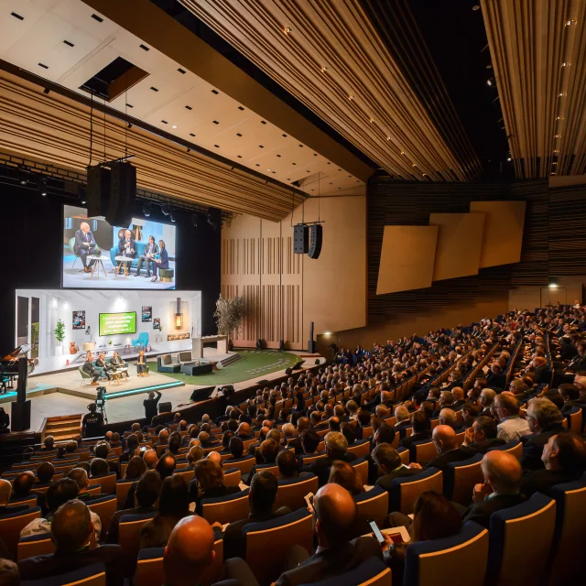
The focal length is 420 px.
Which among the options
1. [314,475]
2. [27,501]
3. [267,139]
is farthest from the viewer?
[267,139]

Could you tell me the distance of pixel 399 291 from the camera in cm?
1880

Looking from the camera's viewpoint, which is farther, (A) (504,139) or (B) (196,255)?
(B) (196,255)

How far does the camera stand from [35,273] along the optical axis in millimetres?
13469

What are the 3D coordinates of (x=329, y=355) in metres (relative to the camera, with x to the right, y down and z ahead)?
(1.73, 3.00, 20.28)

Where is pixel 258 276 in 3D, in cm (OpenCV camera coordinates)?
(-178, -83, 2197)

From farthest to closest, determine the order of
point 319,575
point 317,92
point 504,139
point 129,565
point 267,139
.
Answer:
point 504,139
point 267,139
point 317,92
point 129,565
point 319,575

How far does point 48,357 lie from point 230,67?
36.6ft

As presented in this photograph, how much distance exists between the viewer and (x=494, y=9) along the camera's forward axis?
22.8 ft

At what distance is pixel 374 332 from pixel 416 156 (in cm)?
820

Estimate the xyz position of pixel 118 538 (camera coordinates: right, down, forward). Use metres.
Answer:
(-1.02, 1.44, 2.48)

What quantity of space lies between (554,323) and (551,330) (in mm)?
1046

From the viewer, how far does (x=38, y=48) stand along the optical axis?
23.7ft

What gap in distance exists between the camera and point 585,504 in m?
1.83

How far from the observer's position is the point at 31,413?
10.3m

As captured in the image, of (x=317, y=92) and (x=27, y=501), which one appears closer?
(x=27, y=501)

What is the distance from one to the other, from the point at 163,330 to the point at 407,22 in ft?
51.1

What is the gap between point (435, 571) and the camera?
4.61ft

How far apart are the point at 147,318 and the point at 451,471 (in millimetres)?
17759

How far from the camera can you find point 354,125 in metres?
12.2

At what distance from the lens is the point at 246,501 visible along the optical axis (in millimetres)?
2582

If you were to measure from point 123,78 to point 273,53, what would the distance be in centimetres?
322
